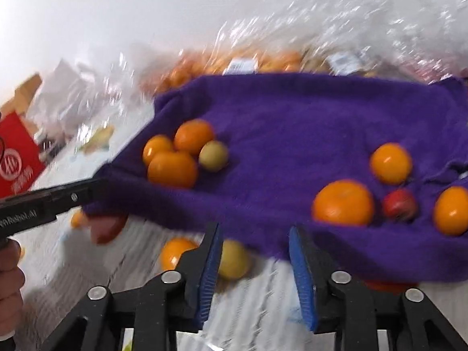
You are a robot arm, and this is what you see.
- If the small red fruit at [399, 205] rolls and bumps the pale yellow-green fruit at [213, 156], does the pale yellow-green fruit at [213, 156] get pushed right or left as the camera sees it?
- Left
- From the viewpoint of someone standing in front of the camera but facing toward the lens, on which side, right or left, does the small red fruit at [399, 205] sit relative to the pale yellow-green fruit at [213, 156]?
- Left
